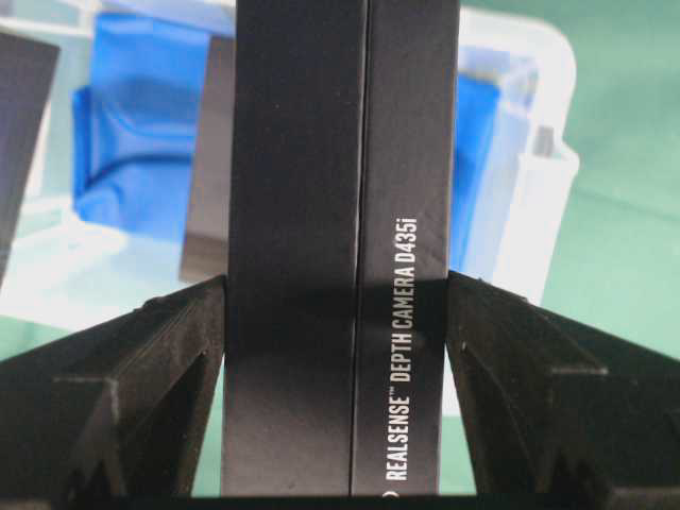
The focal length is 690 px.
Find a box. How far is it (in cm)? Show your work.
Pixel: (411, 34)
Endpoints: (361, 245), (448, 249)
Apparent size = sqrt((448 - 361)^2 + (249 - 245)^2) = 87 px
Real size ≈ 1.8 cm
Distance from the camera = focal length * real size / apparent size = 690 * 1.8 / 87 = 14.3 cm
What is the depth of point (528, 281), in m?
0.33
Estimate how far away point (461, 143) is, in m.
0.44
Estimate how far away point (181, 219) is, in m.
0.48
